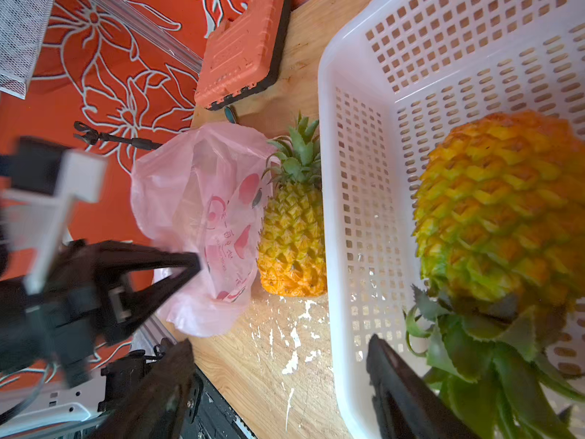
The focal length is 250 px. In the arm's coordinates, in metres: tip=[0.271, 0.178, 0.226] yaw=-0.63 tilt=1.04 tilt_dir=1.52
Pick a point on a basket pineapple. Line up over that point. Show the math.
Basket pineapple: at (508, 212)
Going straight down, the gripper lands at: (429, 327)
Offset right in the image ≈ 0.077 m
Offset up in the image ≈ 0.062 m
Image right, in the arm's axes = (cos(yaw), sin(yaw)) = (cos(-0.63), sin(-0.63)) = (0.808, -0.589)
Image up, in the arm's axes = (-sin(yaw), cos(yaw)) = (0.589, 0.808)
Move = offset right × image right + offset up × image up = 0.077 × (0.808, -0.589) + 0.062 × (0.589, 0.808) = (0.099, 0.005) m
New position = tip + move = (0.271, 0.178) + (0.099, 0.005) = (0.370, 0.183) m
Distance to move = √(0.099² + 0.005²) = 0.099 m
Lined up before the move (within 0.02 m)? 0.099 ≥ 0.02, so no
